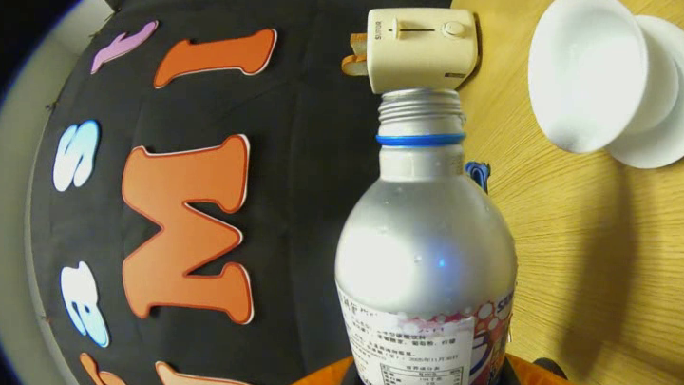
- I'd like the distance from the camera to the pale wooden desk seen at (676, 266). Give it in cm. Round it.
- 7 centimeters
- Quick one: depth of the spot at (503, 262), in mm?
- 77 millimeters
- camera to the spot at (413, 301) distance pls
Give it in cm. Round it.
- 7 centimeters
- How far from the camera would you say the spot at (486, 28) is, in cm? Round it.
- 33 centimeters
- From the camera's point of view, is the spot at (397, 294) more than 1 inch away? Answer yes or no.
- yes
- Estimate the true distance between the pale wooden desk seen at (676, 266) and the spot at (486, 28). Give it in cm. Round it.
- 40 centimeters
